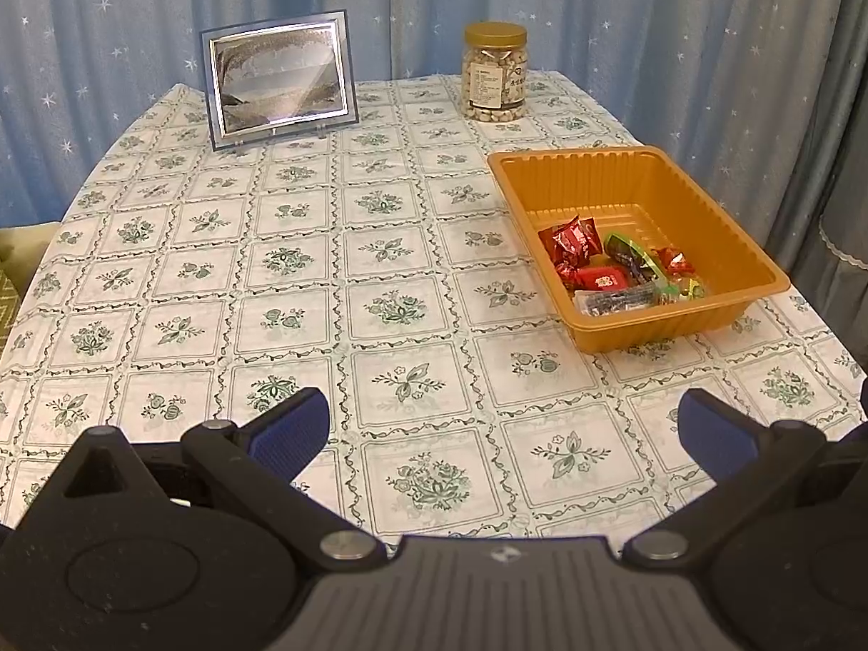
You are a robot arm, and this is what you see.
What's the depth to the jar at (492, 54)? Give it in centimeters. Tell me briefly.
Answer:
Measured from the camera, the jar at (492, 54) is 73.4 centimeters away.
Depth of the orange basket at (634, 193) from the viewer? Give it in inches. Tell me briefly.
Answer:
Looking through the camera, the orange basket at (634, 193) is about 24.3 inches away.
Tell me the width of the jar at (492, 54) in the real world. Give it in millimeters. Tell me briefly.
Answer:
A grasp on the jar at (492, 54) requires a jaw opening of about 94 millimeters.
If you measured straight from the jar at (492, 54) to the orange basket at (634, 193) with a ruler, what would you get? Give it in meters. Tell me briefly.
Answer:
Going straight from the jar at (492, 54) to the orange basket at (634, 193) covers 0.302 meters.
